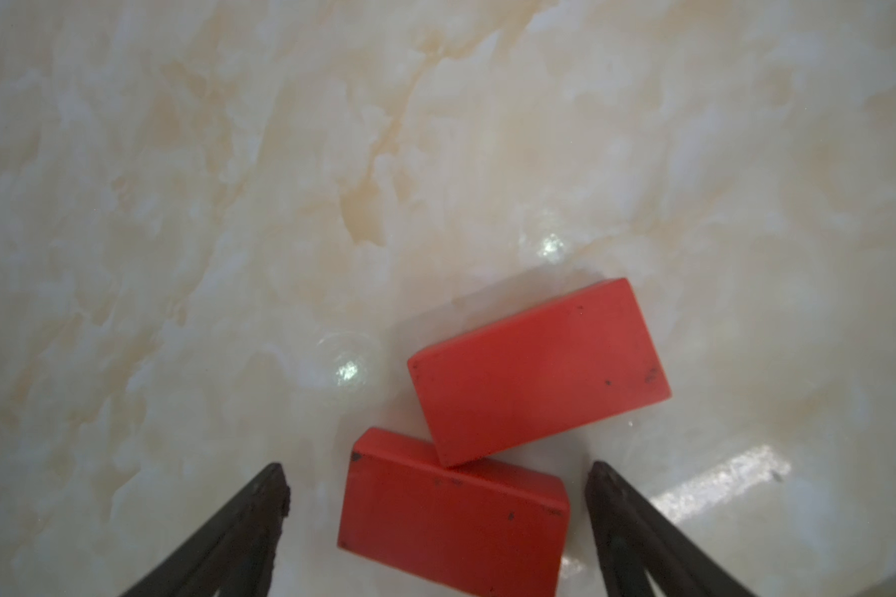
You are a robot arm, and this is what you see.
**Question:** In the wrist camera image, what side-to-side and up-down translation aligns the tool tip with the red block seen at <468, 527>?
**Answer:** right by 0.8 cm, down by 0.3 cm

